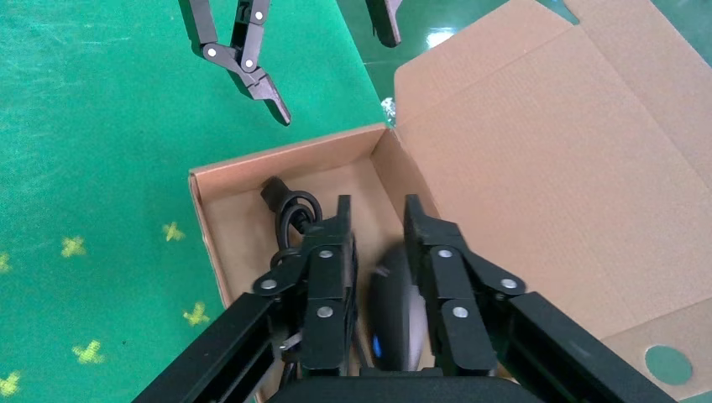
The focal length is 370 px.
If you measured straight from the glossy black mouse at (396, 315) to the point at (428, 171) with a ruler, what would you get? 4.9 inches.
